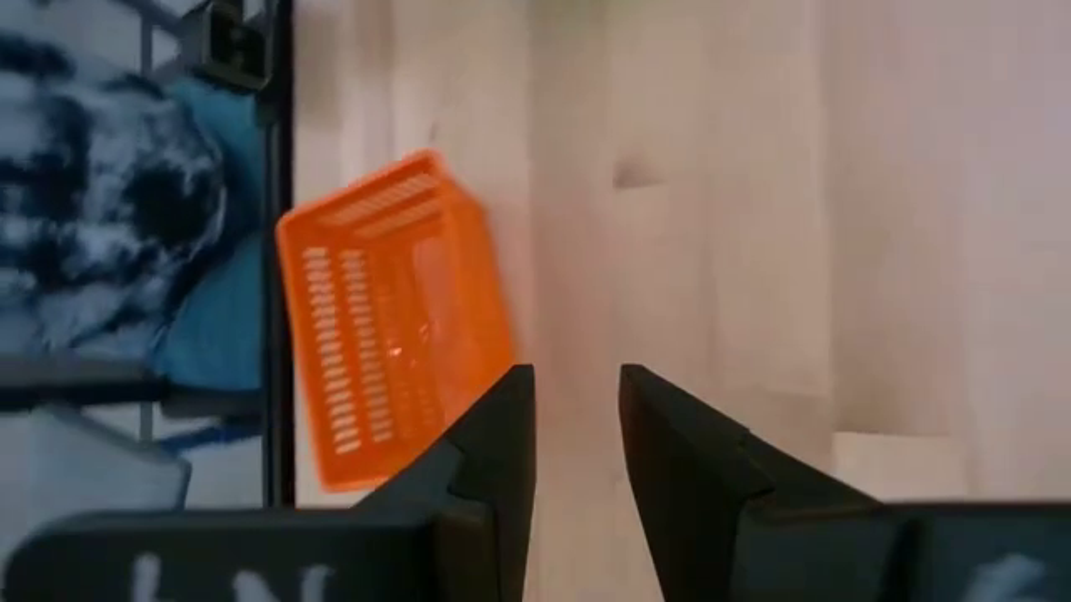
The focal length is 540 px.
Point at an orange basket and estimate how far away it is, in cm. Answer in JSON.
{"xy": [399, 326], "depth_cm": 33.8}
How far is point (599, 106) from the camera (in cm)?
29.2
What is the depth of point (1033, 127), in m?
0.215
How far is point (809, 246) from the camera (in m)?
0.248
